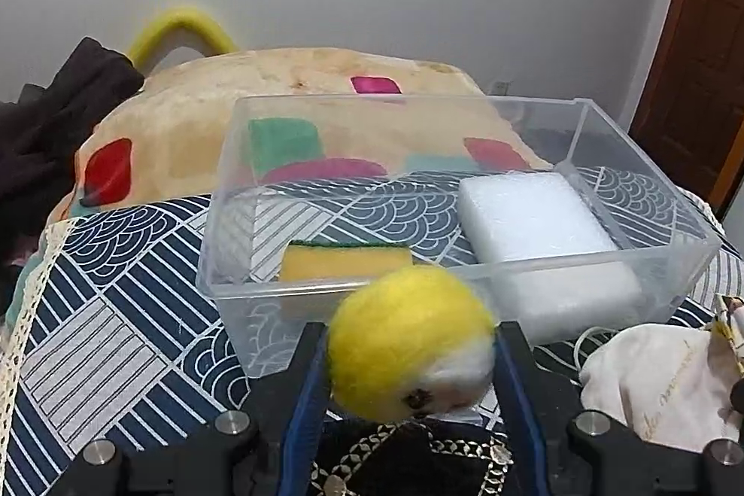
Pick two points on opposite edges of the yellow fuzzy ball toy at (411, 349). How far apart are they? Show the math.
Real span ~ 3.7 cm
Opposite edges: (396, 271), (424, 414)
Span in pixels = sqrt((424 - 396)**2 + (414 - 271)**2) = 146 px
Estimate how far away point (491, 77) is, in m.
1.879
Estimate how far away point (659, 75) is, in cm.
202.1
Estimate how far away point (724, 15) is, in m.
1.590
